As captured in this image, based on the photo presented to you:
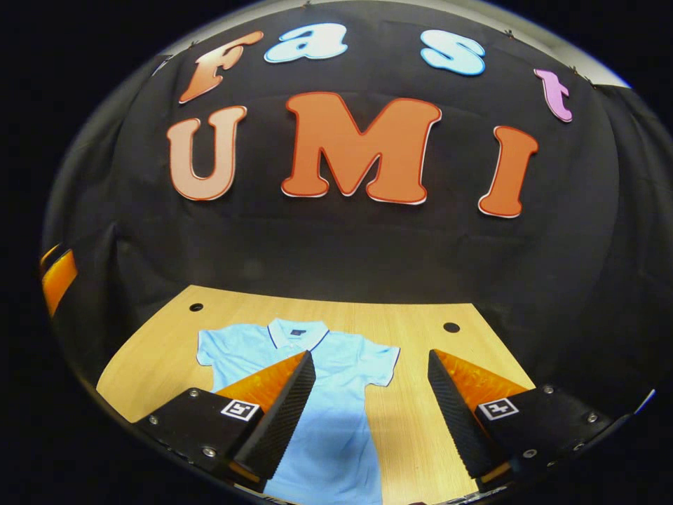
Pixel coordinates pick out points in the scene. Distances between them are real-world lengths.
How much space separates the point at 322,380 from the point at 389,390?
134mm

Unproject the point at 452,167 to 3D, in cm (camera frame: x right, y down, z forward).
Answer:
(26.9, -23.6, 44.9)

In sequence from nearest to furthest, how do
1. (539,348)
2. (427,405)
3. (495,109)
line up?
(427,405), (495,109), (539,348)

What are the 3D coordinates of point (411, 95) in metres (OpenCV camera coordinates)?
(0.154, -0.416, 0.374)

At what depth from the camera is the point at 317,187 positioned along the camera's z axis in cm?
51.1

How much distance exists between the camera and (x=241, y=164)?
494mm

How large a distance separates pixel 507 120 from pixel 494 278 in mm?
556

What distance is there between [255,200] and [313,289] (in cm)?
34.3

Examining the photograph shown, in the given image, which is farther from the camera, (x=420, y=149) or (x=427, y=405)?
(x=420, y=149)

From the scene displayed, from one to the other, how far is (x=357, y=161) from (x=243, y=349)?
0.567 meters

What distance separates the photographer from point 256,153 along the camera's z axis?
478 millimetres

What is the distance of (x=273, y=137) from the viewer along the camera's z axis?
1.492 feet

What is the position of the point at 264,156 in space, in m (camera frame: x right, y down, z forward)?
(-0.181, -0.260, 0.480)

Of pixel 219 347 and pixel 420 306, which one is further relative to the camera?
pixel 420 306

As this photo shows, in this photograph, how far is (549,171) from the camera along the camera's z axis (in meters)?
0.384

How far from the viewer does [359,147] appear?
1.487 ft

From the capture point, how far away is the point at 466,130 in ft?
1.301

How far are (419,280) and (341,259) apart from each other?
242 mm

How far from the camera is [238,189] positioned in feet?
1.740

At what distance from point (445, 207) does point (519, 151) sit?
0.977ft

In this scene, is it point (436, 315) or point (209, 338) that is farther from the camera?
point (436, 315)

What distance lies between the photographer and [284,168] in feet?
1.621

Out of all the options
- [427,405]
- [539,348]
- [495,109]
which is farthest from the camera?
[539,348]
